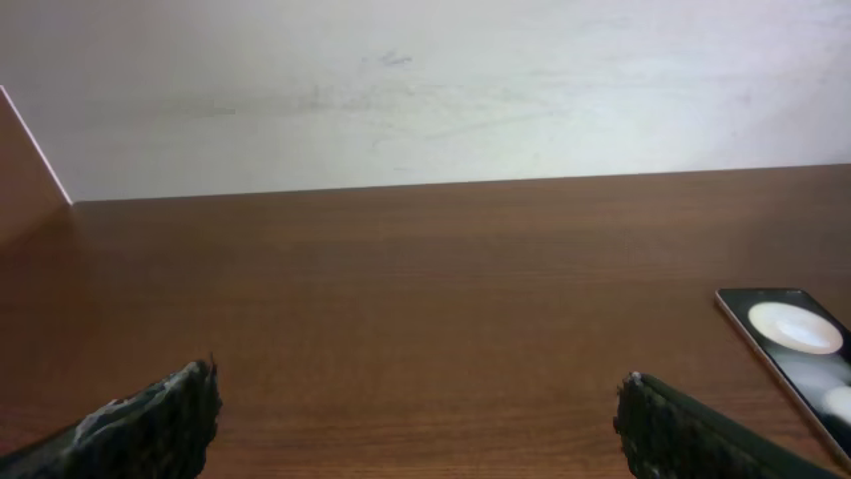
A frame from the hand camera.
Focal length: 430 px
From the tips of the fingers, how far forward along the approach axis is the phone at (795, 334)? Around 18.9 centimeters to go.
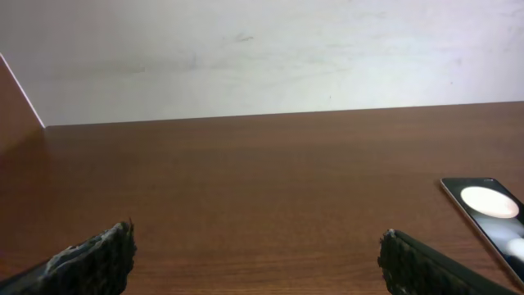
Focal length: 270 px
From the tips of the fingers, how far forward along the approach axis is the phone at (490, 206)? Around 18.9 centimeters to go.
